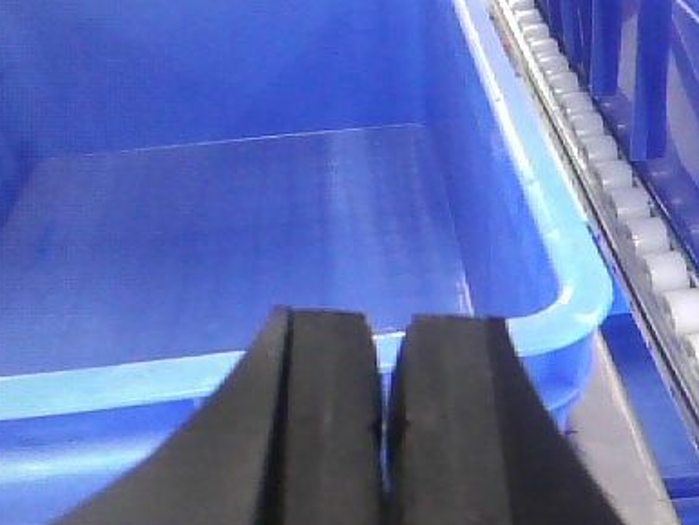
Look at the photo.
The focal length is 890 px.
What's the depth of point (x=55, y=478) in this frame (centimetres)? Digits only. 24.6
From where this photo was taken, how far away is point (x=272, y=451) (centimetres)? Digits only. 8.9
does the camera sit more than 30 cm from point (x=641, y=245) yes
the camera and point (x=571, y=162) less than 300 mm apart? no
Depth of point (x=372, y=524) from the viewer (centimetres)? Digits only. 8.6
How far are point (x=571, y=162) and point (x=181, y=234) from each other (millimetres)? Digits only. 284
